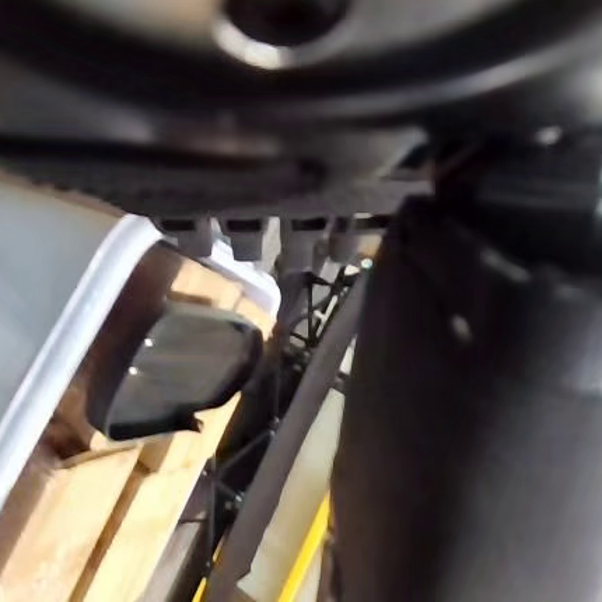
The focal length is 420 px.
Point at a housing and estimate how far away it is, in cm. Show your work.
Position in the image: (177, 373)
Edge pixels: (152, 435), (226, 311)
Size in the image = √((226 − 152)² + (435 − 311)²) = 144 px
Actual size ≈ 17.1 cm
Depth = focal length × actual size / size in the image = 420 × 17.1 / 144 = 49.9 cm
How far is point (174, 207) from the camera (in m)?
0.073
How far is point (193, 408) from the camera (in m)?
0.551
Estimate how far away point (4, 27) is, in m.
0.048
